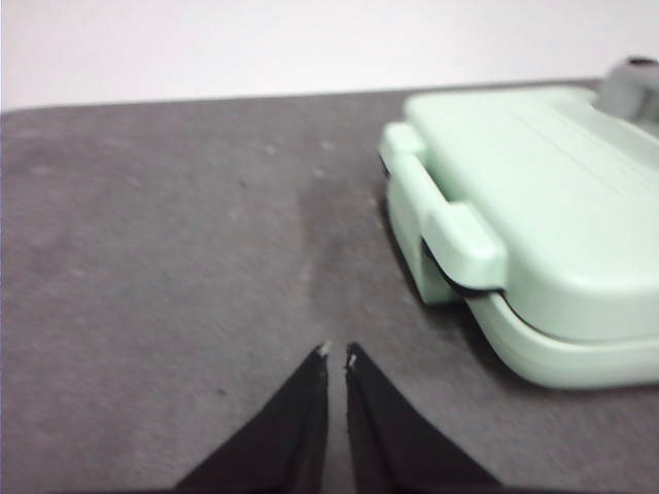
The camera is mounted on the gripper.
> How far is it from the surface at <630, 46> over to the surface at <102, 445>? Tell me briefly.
33.7 in or so.
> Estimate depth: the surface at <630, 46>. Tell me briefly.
28.5 in from the camera.
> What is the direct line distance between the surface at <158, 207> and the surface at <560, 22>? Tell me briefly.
I'd say 24.8 in.
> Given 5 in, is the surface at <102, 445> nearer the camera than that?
No
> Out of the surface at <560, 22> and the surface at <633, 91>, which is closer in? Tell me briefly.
The nearer one is the surface at <633, 91>.
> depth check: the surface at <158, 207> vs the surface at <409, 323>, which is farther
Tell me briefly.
I'd go with the surface at <158, 207>.
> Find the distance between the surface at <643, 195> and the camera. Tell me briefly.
It's about 9.5 in away.
